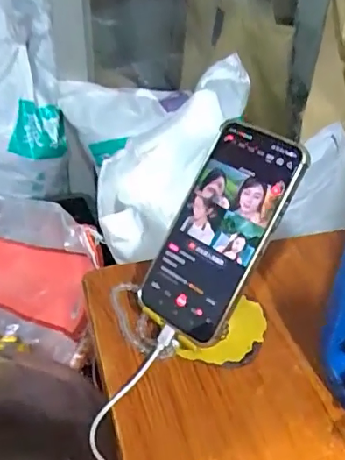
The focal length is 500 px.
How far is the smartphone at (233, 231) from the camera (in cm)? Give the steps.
Edge pixels: (276, 135), (174, 332)
Real size across the view ≈ 17.4 cm
Size in the image = √((276 − 174)² + (332 − 135)²) = 222 px
Depth = focal length × real size / size in the image = 500 × 17.4 / 222 = 39.2 cm
